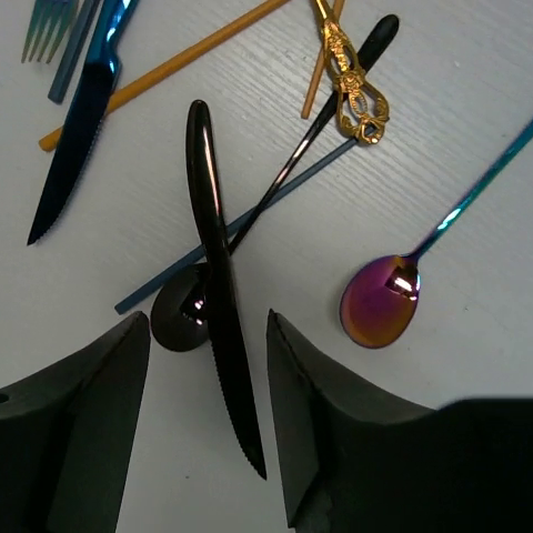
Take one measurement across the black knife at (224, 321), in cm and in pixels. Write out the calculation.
Physical span ≈ 20.8 cm
Edges: (190, 108), (246, 455)
Span in pixels = √((246 − 190)² + (455 − 108)²) = 351 px
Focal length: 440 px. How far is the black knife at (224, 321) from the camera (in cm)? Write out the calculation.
Depth = focal length × physical span ÷ span in pixels = 440 × 20.8 ÷ 351 = 26.1 cm
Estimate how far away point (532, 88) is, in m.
0.214
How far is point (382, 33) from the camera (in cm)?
21.5
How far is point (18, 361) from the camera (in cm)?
28.9
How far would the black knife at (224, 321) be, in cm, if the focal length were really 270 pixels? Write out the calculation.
Depth = focal length × physical span ÷ span in pixels = 270 × 20.8 ÷ 351 = 16.0 cm
